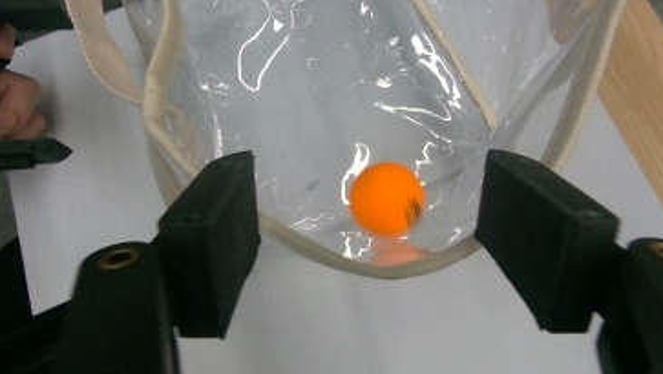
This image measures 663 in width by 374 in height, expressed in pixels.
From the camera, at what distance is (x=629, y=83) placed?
1.106 ft

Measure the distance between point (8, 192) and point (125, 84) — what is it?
47.52 inches

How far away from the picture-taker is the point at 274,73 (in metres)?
0.350

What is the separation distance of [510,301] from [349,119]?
0.627 ft

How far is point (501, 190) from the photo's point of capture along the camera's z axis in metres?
0.093

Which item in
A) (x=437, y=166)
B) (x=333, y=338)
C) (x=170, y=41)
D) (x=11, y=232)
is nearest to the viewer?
(x=170, y=41)

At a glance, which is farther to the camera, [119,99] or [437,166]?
[119,99]

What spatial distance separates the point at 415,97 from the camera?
334 millimetres

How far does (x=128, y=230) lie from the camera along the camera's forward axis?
331mm

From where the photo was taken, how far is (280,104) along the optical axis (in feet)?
1.128

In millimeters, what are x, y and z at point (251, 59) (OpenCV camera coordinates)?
(-71, -114, 355)

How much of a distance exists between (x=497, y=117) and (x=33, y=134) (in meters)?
0.378

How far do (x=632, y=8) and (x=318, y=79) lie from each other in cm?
29.8

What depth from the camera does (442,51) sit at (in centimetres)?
33.8

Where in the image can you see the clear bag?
(320, 79)

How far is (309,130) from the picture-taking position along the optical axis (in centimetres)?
33.7

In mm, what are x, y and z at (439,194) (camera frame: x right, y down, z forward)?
(87, 6, 316)

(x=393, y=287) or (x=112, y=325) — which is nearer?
(x=112, y=325)
